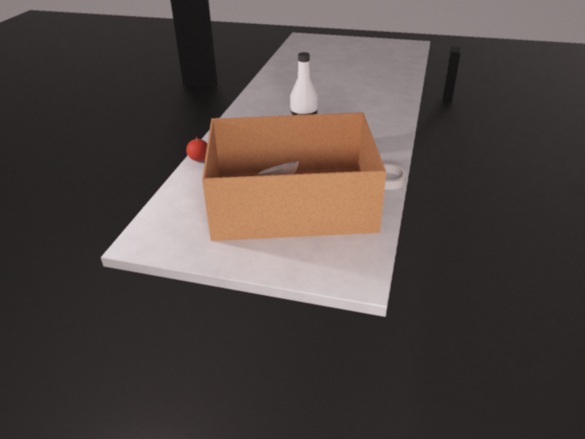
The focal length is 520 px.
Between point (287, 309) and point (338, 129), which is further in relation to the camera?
point (287, 309)

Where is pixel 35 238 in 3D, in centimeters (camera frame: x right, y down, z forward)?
(-130.2, 9.4, 263.1)

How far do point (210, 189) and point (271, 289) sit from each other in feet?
0.835

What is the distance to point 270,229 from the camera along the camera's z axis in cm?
120.8

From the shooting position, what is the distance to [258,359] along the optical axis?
1.998 m

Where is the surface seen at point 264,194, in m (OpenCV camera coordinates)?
(-0.062, -0.056, 1.149)

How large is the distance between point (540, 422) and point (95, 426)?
1521 millimetres

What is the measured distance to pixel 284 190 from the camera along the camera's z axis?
45.13 inches

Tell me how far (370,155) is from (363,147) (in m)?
0.091

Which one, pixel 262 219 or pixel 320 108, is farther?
pixel 320 108

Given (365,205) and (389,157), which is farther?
(389,157)

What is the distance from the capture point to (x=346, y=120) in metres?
1.378

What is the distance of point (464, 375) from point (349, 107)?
1068 millimetres

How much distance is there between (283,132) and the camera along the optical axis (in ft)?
4.559

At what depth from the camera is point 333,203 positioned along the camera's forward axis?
1.175 metres

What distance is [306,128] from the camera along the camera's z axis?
1.386m

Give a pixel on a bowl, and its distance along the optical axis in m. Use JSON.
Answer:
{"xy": [282, 171], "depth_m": 1.306}

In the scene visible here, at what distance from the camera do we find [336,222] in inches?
47.49
